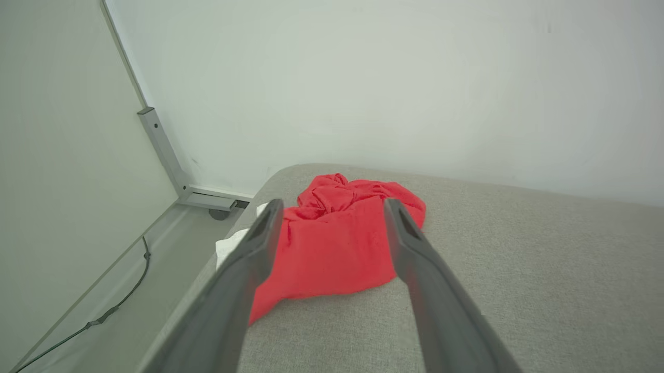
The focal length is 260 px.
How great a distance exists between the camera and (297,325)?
25.7cm

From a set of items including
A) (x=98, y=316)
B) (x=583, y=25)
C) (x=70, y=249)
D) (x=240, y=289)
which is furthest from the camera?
(x=98, y=316)

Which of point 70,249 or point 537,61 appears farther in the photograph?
point 70,249

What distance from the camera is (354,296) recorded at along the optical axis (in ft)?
0.90

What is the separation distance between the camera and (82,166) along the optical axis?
522mm

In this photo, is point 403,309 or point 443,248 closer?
point 403,309

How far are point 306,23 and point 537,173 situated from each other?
1.941 feet

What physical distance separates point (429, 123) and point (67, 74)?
0.74 metres

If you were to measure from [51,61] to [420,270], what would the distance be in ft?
2.30

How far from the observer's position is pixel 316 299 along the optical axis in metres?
0.28

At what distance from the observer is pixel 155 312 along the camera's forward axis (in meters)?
0.62

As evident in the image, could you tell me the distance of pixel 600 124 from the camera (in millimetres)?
471

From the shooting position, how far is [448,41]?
1.498 ft

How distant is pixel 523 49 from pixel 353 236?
457 millimetres

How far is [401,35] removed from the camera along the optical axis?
0.47 metres

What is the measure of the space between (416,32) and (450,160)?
28.5 centimetres

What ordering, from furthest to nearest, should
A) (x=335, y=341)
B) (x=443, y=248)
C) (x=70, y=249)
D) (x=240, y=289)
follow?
(x=70, y=249), (x=443, y=248), (x=335, y=341), (x=240, y=289)

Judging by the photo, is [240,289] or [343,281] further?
[343,281]

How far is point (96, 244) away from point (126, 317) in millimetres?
200

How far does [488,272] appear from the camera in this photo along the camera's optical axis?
0.29m

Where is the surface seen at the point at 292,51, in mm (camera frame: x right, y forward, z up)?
(-78, 528, 268)

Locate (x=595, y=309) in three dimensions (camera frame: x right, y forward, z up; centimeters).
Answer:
(28.0, 24.9, -13.7)

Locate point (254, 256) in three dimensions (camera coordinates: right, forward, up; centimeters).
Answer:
(-2.3, 7.8, -2.4)
